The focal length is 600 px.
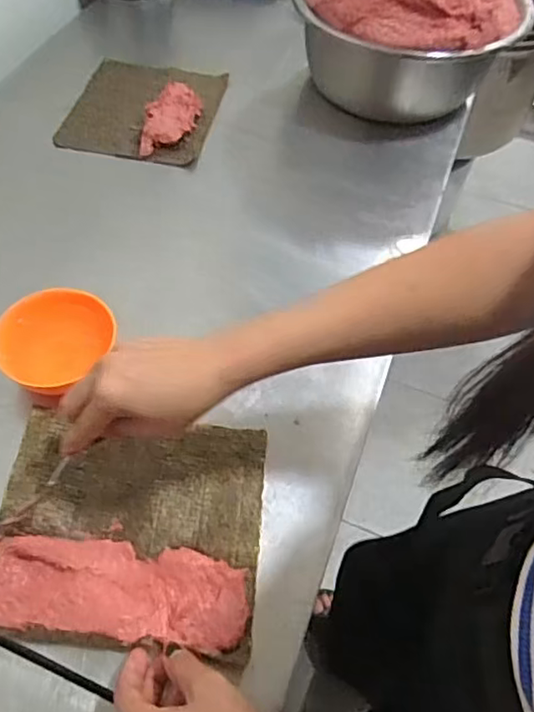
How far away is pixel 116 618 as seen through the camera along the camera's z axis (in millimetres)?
410

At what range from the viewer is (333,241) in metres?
0.661

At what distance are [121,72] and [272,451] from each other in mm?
601

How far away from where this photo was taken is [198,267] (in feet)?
2.102

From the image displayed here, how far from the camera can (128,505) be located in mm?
470

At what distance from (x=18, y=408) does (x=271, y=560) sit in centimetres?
24.8

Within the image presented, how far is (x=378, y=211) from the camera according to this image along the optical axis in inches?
27.18

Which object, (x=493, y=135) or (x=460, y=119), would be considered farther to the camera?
(x=493, y=135)

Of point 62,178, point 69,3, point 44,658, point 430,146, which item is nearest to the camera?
point 44,658

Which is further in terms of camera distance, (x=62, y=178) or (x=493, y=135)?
(x=493, y=135)

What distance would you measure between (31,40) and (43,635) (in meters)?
0.878

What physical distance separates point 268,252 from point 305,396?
18.8 cm

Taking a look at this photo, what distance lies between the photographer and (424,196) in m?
0.720

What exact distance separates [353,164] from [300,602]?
513 millimetres

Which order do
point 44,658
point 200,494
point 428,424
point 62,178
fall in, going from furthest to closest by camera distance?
point 428,424 → point 62,178 → point 200,494 → point 44,658

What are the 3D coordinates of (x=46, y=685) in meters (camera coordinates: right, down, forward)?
(-0.151, 0.225, 0.402)

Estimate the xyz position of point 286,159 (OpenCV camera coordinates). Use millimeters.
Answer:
(22, -240, 729)

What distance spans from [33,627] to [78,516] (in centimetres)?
8.3

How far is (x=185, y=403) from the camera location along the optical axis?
1.253ft

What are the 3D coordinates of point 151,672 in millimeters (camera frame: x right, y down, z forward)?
(-77, 210, 397)

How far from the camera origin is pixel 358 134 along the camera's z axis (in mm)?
766

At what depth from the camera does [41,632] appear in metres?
0.406
